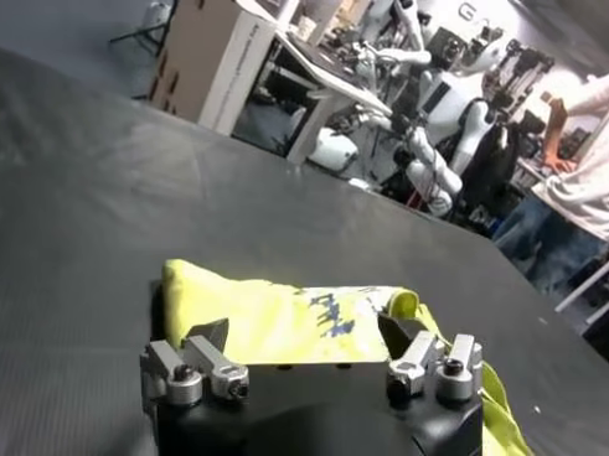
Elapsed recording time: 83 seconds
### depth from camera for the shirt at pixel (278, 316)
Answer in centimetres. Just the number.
30.0

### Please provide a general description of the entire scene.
A yellow piece of cloth with dark markings lies on a dark, flat surface in front of a gripper. In the background, there are a brown box, several white and black robotic machines, and a partly visible person in a light top and blue trousers.

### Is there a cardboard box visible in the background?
Yes, a cardboard box is visible in the background.

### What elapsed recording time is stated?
83 seconds

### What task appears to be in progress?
Handling or folding a yellow cloth

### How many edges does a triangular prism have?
Nine edges

